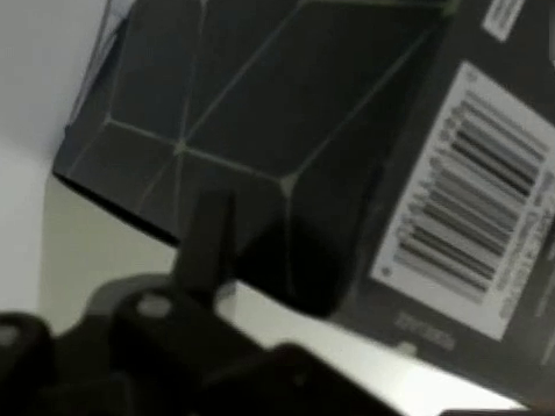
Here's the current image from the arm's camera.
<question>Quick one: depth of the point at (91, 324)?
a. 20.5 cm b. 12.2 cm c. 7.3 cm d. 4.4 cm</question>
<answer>b</answer>
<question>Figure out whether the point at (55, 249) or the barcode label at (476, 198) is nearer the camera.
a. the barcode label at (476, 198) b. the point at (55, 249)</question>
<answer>a</answer>
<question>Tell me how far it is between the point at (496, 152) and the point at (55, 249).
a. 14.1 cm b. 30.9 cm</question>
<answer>a</answer>
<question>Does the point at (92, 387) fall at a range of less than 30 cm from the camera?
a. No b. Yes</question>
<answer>b</answer>
